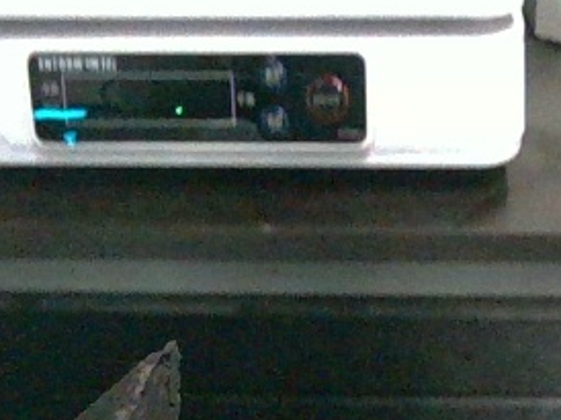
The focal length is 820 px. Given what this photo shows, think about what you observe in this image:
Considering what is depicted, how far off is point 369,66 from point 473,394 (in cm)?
15.2

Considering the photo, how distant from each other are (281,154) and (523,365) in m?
0.137

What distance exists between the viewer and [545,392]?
1.153ft

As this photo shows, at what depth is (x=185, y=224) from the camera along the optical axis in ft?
1.132

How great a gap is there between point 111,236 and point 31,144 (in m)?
0.050

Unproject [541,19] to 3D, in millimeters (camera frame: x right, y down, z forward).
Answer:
(157, -115, 479)

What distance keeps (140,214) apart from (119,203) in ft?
0.042

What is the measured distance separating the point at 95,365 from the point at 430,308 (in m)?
0.148

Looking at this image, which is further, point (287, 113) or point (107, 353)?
point (107, 353)

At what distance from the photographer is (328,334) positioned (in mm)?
352

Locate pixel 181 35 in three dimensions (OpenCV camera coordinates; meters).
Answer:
(-0.037, -0.066, 0.323)

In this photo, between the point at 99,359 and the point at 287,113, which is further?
the point at 99,359

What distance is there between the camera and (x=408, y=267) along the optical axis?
0.331 meters

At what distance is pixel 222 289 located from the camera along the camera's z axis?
1.148 feet

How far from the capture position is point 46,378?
1.263ft

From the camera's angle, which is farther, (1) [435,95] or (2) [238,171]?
(2) [238,171]

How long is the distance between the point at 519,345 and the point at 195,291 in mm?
137

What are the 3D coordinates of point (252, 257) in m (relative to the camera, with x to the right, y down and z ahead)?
(-0.010, 0.019, 0.338)

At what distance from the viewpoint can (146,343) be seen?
1.205ft

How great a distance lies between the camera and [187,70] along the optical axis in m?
0.325

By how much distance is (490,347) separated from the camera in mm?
344
